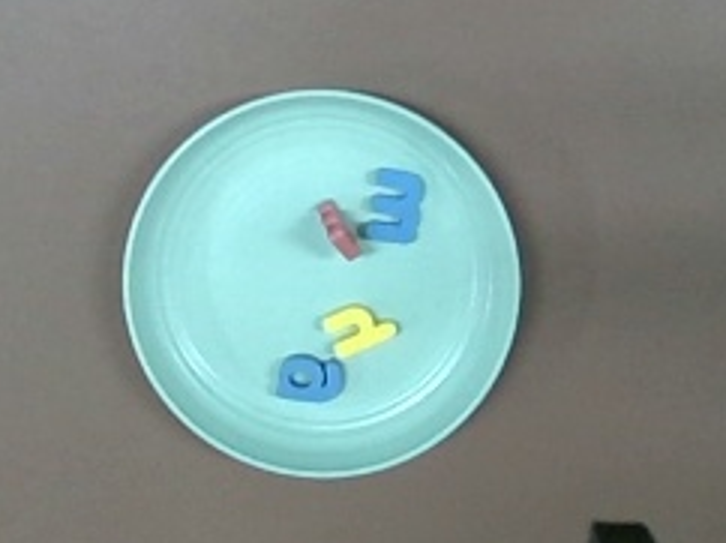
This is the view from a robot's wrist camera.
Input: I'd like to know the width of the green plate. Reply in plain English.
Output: About 20.1 centimeters, judging by the image.
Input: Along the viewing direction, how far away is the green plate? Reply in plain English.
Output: Its depth is about 60.9 centimeters.
